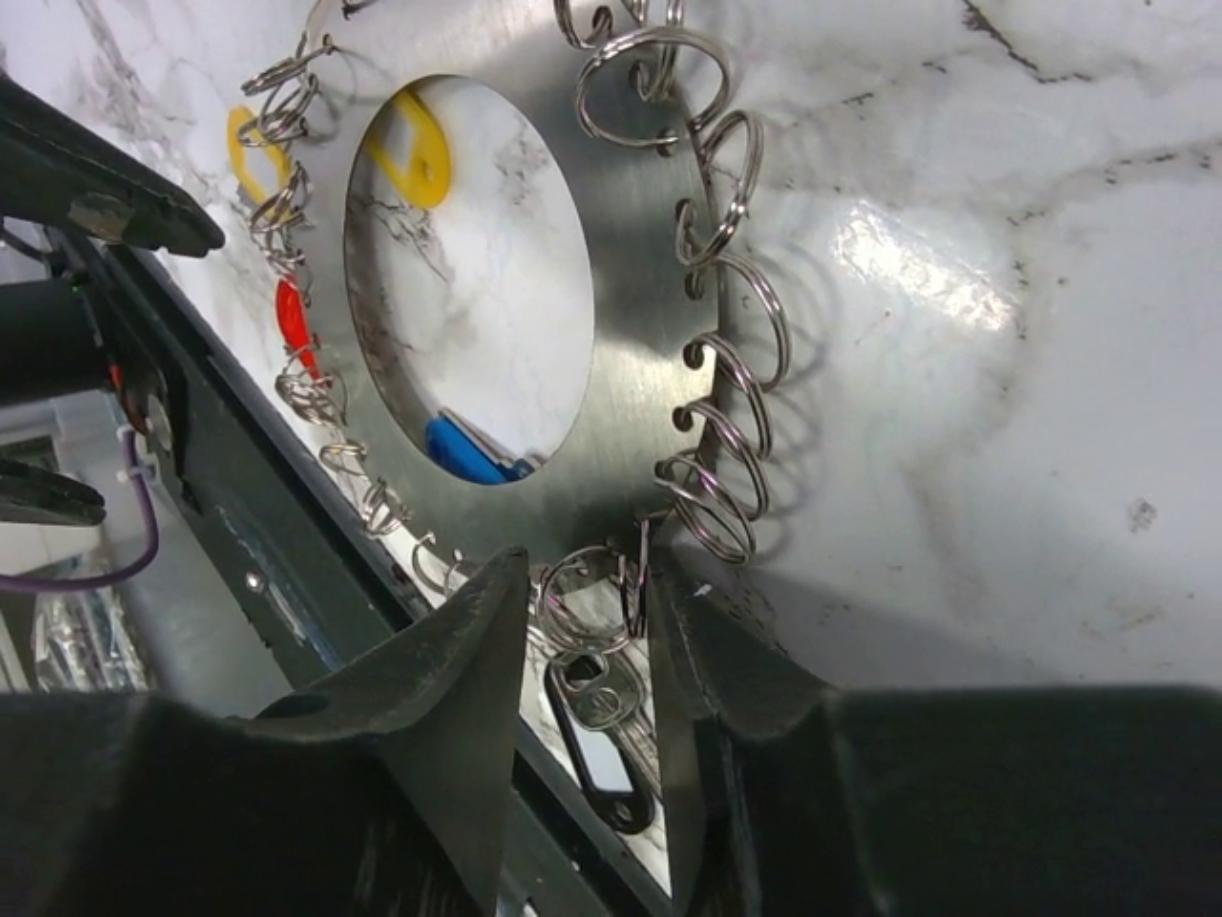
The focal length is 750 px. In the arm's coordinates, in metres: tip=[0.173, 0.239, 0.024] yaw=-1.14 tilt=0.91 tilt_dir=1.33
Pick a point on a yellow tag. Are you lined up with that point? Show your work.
Yellow tag: pixel (239, 115)
Going straight down, the gripper lands at: (610, 550)
Gap right in the image: about -0.164 m
Gap up in the image: about 0.093 m
Image right, in the arm's axes = (cos(yaw), sin(yaw)) = (cos(-1.14), sin(-1.14)) = (0.418, -0.909)
Image up, in the arm's axes = (-sin(yaw), cos(yaw)) = (0.909, 0.418)
Move = gap right * image right + gap up * image up = -0.164 * (0.418, -0.909) + 0.093 * (0.909, 0.418) = (0.016, 0.188) m
New position = tip + move = (0.173, 0.239) + (0.016, 0.188) = (0.189, 0.427) m
Distance to move = sqrt(0.016^2 + 0.188^2) = 0.189 m
Lined up (within 0.02 m)? 0.189 >= 0.02, so no
